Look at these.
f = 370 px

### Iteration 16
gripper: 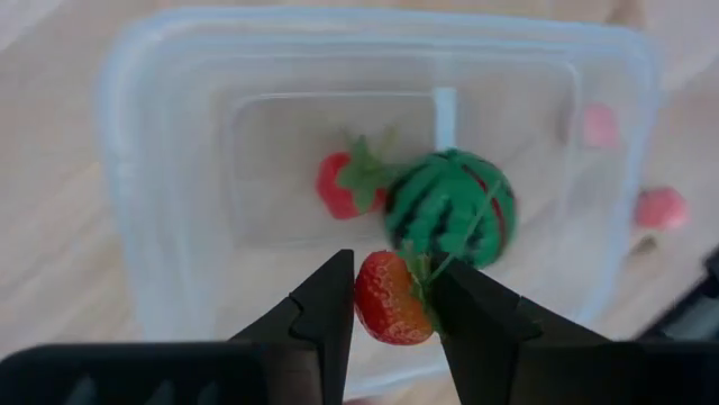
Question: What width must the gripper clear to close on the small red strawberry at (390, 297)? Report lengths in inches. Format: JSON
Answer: {"value_in": 0.6}


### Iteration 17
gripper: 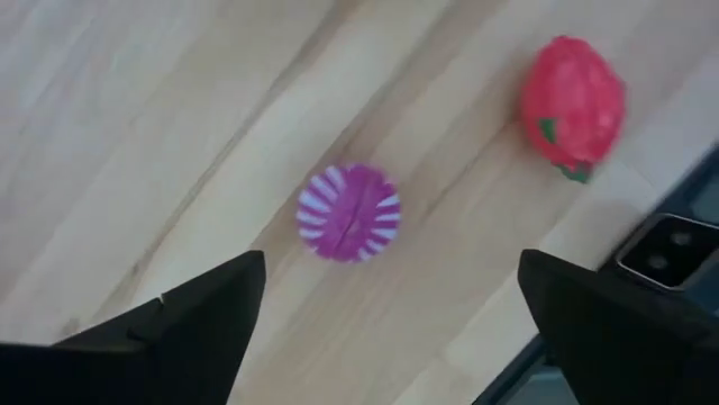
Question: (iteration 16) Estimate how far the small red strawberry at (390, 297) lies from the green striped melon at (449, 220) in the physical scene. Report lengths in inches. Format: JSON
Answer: {"value_in": 2.8}

